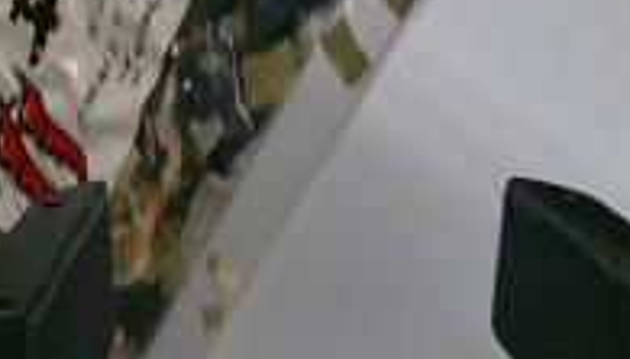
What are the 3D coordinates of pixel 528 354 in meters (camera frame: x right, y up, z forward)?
(0.028, -0.023, 0.096)

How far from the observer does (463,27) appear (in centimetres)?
42.1

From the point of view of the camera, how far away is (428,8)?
0.44m

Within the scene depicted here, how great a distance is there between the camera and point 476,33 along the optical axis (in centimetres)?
41.5

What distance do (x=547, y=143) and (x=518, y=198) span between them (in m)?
0.26

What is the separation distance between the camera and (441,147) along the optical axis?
1.127 feet

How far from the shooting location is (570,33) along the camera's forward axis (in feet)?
1.35

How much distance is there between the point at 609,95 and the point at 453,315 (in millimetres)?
163

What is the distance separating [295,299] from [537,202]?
0.19m

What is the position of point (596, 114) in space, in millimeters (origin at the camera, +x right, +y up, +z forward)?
(136, 32, 358)

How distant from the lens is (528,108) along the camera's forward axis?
0.36 meters

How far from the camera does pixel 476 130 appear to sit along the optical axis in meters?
0.35

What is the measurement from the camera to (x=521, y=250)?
9.7 cm

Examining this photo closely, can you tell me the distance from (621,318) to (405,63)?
1.081 feet

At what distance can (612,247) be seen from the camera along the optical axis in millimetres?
82

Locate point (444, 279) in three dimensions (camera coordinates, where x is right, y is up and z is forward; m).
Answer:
(0.050, -0.040, 0.284)

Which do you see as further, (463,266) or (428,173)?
(428,173)

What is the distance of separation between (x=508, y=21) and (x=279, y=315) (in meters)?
0.24
